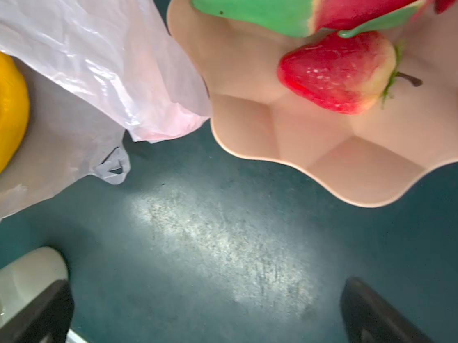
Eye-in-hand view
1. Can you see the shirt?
Nope
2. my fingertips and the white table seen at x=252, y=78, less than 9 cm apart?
No white table in view
